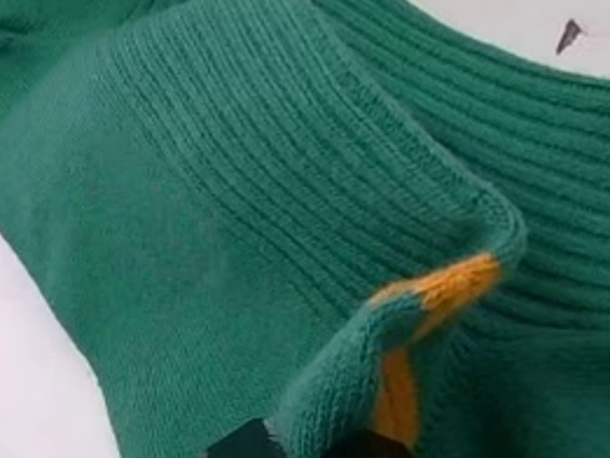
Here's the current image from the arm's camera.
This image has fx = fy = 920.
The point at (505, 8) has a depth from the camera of 6 in.
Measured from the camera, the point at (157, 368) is 6 in away.
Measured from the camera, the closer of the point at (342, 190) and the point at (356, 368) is the point at (356, 368).
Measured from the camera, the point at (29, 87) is 8 in away.
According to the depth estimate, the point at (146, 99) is 6 in from the camera.
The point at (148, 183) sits 6 in from the camera.
